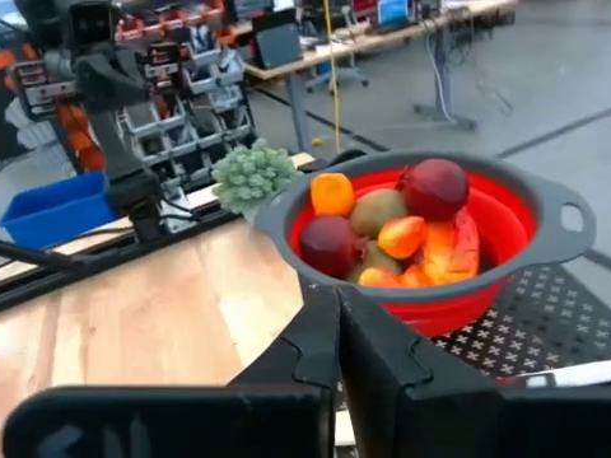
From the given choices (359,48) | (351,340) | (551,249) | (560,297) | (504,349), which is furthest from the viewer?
(359,48)

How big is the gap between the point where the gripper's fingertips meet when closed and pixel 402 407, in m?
0.053

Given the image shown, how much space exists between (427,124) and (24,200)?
278.5 centimetres

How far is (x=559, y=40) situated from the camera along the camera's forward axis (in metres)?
4.357

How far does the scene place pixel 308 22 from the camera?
2.922 meters

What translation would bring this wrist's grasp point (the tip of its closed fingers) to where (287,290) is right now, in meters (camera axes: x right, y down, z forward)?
(-0.034, 0.070, 0.485)

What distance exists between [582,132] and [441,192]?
2922 mm

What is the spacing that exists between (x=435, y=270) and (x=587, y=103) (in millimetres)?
3430

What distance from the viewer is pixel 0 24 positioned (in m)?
2.125

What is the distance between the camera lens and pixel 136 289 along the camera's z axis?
658 millimetres

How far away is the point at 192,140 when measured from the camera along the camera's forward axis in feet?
7.473

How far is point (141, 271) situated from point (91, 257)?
10.5 cm

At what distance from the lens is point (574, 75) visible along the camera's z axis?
348.0 centimetres

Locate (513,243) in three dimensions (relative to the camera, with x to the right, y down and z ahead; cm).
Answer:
(15.3, 1.1, 30.7)

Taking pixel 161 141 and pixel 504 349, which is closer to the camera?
pixel 504 349

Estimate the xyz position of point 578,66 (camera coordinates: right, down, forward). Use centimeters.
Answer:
(238.1, -141.6, 363.1)

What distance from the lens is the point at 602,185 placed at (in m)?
2.138

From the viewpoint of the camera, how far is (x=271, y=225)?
1.084 feet

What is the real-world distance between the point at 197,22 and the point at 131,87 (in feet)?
6.270

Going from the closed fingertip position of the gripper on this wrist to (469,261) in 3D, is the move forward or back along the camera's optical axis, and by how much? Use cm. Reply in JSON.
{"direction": "forward", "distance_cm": 18.9}

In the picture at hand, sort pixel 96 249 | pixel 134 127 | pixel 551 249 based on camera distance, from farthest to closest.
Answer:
pixel 134 127
pixel 96 249
pixel 551 249

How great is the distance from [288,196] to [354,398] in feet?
0.950

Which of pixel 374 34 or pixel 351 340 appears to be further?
pixel 374 34

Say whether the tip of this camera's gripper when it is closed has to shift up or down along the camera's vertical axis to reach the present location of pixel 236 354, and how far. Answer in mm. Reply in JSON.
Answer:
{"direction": "down", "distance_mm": 138}

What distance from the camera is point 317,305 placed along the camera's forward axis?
0.090 meters

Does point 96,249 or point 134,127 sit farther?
point 134,127

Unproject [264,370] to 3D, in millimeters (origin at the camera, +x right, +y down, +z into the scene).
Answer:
(-6, 21, 62)
